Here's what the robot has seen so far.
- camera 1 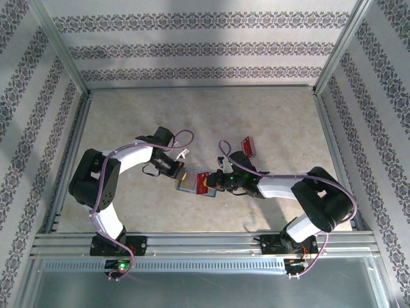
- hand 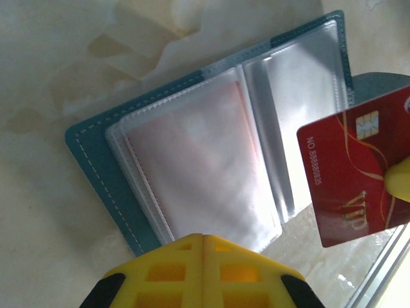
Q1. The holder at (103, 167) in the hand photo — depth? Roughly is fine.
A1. 9 cm

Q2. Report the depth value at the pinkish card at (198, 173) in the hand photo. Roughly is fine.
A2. 11 cm

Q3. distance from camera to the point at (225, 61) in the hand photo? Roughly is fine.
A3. 11 cm

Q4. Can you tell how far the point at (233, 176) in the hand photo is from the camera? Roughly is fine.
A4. 12 cm

